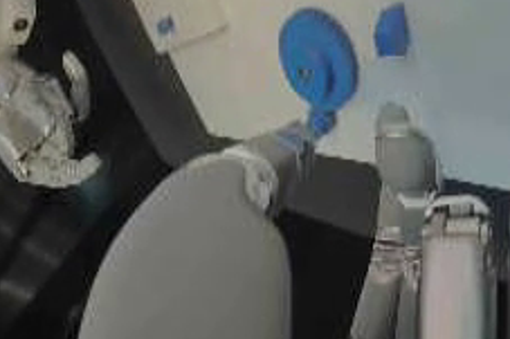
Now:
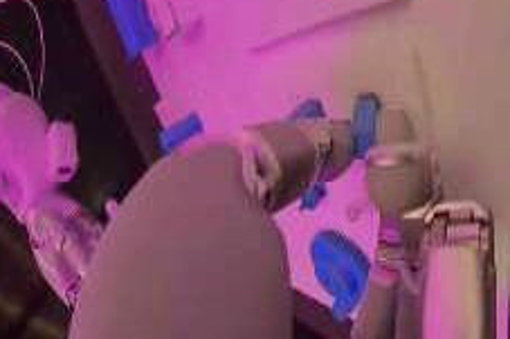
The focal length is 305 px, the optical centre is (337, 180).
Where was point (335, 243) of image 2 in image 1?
[306, 16]
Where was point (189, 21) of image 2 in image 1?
out of view
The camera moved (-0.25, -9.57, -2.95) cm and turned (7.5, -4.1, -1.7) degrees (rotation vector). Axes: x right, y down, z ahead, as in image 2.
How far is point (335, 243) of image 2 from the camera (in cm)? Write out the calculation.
Same point in image 1: (306, 16)
Lens distortion: too large to triangulate
Depth ≈ 22.1 cm
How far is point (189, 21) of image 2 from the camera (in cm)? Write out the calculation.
Same point in image 1: out of view, so can't triangulate
Depth ≈ 18.4 cm
